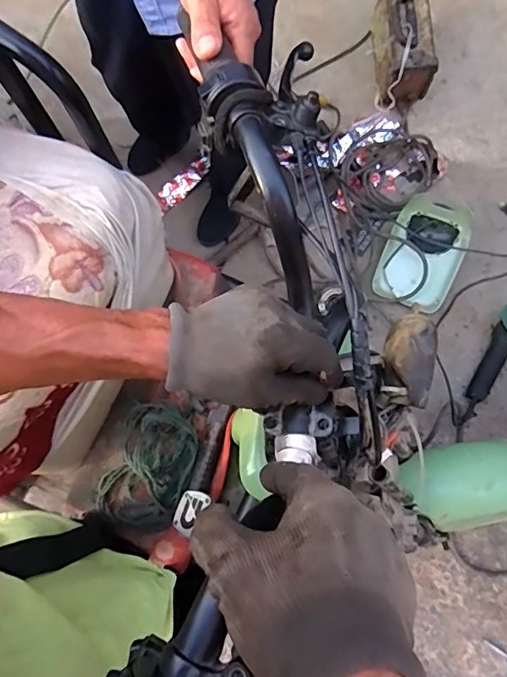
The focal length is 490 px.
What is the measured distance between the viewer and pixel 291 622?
8.20 inches

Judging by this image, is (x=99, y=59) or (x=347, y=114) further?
(x=347, y=114)

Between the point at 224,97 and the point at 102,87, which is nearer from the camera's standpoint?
the point at 224,97

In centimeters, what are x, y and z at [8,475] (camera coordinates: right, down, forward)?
(-35.7, 19.8, 73.0)

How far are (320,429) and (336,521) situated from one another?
0.17m

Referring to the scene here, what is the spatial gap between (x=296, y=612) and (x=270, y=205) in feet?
0.89

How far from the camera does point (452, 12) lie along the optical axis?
155.4cm

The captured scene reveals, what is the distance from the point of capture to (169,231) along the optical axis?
5.125 feet

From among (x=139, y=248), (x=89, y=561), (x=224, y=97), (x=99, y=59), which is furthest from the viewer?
(x=99, y=59)

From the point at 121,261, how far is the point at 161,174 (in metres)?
0.93

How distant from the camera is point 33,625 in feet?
1.17

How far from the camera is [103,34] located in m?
0.91

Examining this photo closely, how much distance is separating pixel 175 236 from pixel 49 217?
83.9 centimetres

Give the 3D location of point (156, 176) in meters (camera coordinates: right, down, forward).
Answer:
(-0.319, -0.537, 1.623)

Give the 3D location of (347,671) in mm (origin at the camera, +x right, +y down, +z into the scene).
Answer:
(36, 126, 191)

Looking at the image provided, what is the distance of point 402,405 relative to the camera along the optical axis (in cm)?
54.7

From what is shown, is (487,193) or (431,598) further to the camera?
(487,193)

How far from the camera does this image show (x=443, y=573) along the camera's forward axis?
48.97 inches

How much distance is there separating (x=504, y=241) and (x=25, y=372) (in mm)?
1475

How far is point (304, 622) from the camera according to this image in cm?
20.6

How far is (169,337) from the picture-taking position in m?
0.35

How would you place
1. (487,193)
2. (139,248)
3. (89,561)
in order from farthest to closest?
(487,193), (139,248), (89,561)

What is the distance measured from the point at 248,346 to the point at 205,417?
696 mm
